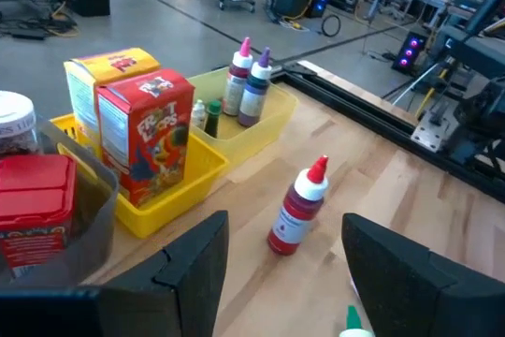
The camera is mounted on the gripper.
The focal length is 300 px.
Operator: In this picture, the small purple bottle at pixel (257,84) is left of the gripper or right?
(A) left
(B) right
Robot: (A)
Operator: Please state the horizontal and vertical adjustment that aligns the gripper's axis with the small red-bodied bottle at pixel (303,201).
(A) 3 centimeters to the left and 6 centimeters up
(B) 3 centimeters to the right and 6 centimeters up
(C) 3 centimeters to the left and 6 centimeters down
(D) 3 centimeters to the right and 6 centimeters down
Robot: (D)
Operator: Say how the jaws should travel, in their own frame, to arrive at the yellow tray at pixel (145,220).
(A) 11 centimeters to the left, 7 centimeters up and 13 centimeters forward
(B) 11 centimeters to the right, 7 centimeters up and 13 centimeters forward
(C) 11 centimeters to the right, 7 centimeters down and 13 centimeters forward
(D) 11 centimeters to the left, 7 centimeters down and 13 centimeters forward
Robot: (D)
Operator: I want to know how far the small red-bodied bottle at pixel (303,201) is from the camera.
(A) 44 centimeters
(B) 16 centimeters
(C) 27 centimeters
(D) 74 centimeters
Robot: (C)
